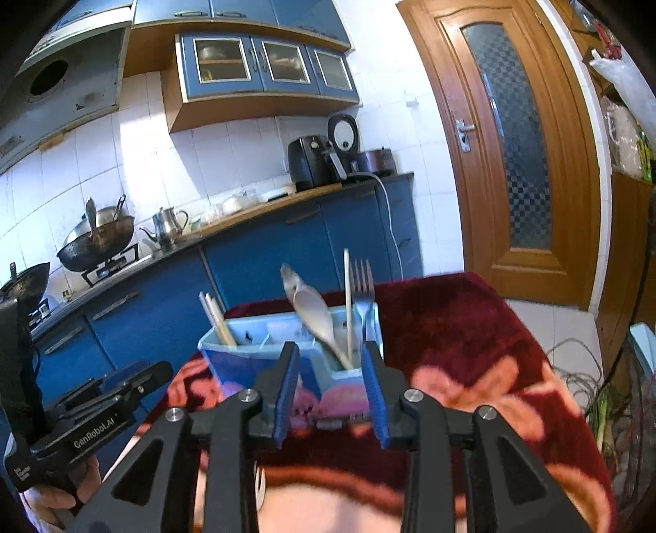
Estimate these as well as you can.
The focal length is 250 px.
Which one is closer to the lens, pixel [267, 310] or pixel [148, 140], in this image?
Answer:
pixel [267, 310]
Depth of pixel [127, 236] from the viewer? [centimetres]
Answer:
60.2
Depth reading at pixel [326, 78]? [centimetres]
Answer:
107.2
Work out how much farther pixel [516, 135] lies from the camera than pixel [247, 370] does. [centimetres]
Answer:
59.7
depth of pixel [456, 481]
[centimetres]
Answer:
14.1
